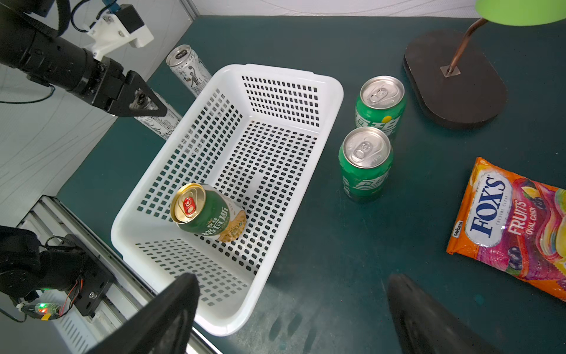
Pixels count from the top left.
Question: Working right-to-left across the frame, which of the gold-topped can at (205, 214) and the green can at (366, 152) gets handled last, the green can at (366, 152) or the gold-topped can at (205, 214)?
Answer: the gold-topped can

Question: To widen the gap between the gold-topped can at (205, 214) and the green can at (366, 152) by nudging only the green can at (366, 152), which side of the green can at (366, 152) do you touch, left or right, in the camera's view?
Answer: left

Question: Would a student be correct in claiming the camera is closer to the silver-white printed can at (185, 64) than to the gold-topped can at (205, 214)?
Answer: no

